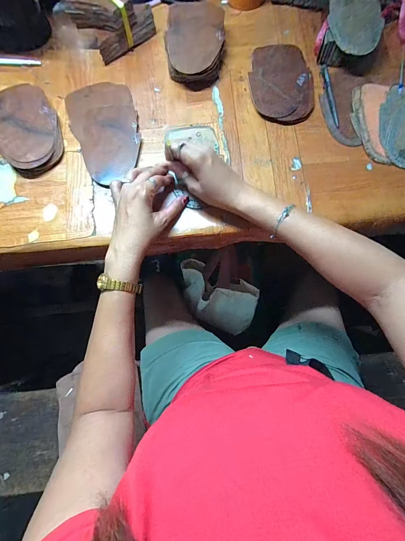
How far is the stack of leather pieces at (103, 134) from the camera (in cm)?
44.2
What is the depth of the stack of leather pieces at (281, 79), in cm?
46.4
